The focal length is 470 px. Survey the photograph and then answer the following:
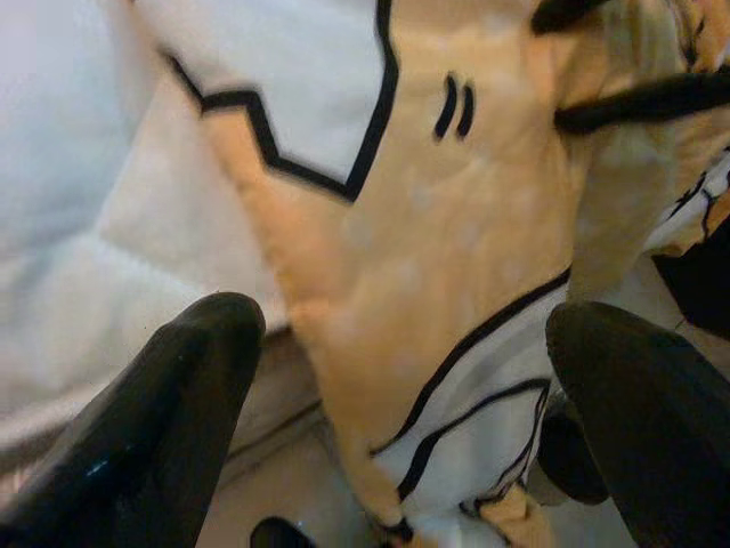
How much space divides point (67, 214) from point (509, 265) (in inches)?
5.67

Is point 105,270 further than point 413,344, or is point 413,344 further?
point 413,344

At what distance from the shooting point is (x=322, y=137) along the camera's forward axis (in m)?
0.134

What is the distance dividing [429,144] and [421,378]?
0.081 metres

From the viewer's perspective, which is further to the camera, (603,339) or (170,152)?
(170,152)

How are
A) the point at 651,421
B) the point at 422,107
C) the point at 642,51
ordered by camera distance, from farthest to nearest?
the point at 642,51, the point at 422,107, the point at 651,421

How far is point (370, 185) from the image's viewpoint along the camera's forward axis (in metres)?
0.141

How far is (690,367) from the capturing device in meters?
0.068

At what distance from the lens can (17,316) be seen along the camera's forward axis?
0.122 metres

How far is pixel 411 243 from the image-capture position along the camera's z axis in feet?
0.492

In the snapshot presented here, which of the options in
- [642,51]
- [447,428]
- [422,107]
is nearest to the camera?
[422,107]

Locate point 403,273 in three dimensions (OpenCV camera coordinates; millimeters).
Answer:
(11, -1, 150)

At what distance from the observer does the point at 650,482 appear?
0.069 metres

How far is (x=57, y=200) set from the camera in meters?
0.124

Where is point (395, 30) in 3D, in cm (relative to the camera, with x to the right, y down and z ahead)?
(0.9, -8.5, 15.8)

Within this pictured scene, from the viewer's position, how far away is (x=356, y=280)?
142 millimetres

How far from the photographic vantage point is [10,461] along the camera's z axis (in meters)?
0.129

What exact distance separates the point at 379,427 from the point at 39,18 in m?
0.162

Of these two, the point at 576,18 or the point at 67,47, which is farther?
the point at 576,18

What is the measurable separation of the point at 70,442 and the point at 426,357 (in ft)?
0.392

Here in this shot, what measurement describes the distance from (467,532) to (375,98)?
198 millimetres

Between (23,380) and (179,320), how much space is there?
0.077 metres

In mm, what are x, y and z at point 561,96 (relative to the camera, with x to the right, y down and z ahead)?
(85, -78, 201)
